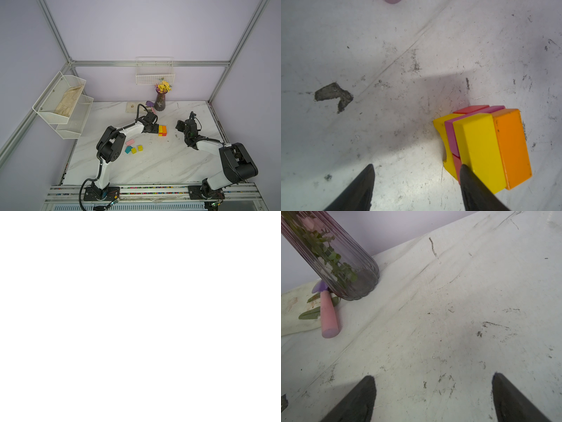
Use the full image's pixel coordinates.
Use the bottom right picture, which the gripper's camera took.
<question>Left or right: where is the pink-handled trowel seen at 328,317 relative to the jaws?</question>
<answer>left</answer>
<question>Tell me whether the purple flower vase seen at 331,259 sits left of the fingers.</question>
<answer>yep</answer>
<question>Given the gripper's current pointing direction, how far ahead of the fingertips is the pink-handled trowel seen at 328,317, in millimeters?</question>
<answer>172 millimeters</answer>
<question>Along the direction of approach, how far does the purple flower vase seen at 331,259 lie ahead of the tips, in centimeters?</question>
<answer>18.9 centimeters</answer>
